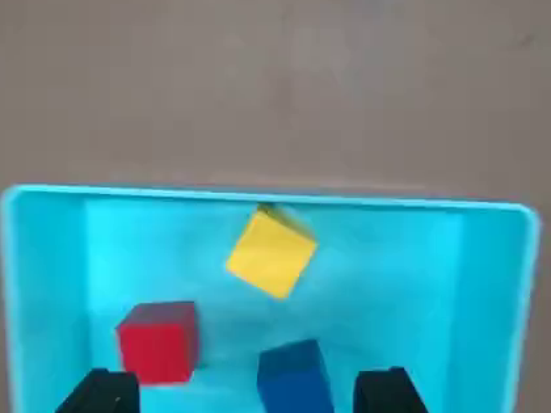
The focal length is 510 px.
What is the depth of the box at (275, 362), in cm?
31.8
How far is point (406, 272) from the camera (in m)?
0.398
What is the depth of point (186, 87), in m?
0.376
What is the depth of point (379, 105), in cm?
37.6
